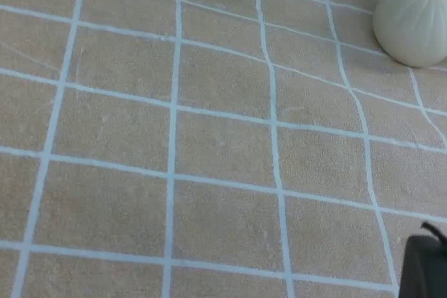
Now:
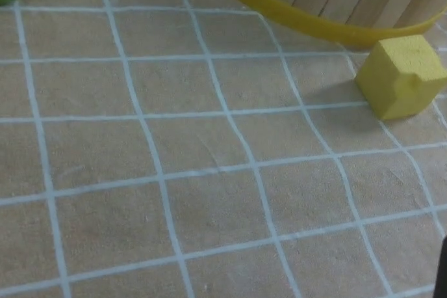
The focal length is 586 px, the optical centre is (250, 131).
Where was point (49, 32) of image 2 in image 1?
[279, 5]
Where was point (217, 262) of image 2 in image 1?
[411, 223]
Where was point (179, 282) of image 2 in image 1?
[376, 227]
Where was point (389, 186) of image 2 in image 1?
out of view
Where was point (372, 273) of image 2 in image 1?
out of view
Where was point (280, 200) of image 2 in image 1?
out of view
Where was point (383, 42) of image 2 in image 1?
out of view
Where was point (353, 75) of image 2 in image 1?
out of view
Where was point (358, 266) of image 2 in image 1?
out of view
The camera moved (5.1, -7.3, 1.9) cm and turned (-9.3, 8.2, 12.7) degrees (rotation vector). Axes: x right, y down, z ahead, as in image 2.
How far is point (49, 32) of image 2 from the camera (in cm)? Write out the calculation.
In image 1: (279, 5)
Lens distortion: small
Without the rotation = (279, 5) rotated by (9.3, -8.2, -12.7) degrees = (154, -94)
Disparity in y = -94 - 32 = -126 px
Pixels from centre = -94 - 131 = -225 px
Depth = (focal length * move down - pixels from centre * move ahead) / disparity = (586 * (-7.3) - (-225) * 1.9) / (-126) = (-4277.8 - (-427.5)) / (-126) = -3850.3 / (-126) = 30.6 cm
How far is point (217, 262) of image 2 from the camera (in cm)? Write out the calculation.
In image 1: (411, 223)
Lens distortion: small
Without the rotation = (411, 223) rotated by (9.3, -8.2, -12.7) degrees = (328, 99)
Disparity in y = 99 - 262 = -163 px
Pixels from centre = 99 - 131 = -32 px
Depth = (focal length * move down - pixels from centre * move ahead) / disparity = (586 * (-7.3) - (-32) * 1.9) / (-163) = (-4277.8 - (-60.8)) / (-163) = -4217 / (-163) = 25.9 cm
